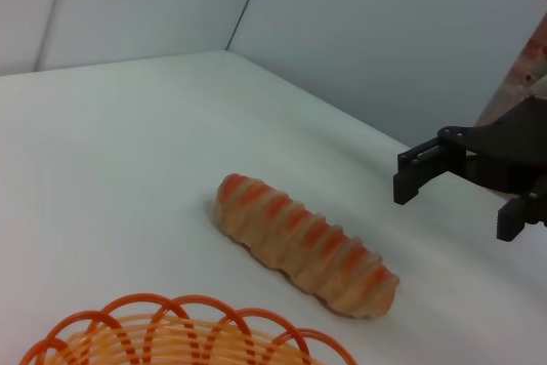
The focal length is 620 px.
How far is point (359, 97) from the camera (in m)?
0.918
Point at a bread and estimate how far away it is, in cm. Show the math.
Location: (329, 265)
Edge pixels: (219, 189), (390, 305)
Size in pixels = sqrt((390 - 219)**2 + (305 - 189)**2) = 207 px
Physical size ~ 14.3 cm
Depth = focal length * physical size / size in pixels = 620 * 14.3 / 207 = 42.8 cm
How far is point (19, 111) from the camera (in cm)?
51.5
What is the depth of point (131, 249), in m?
0.406
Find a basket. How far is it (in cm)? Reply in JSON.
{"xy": [183, 357], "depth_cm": 30.3}
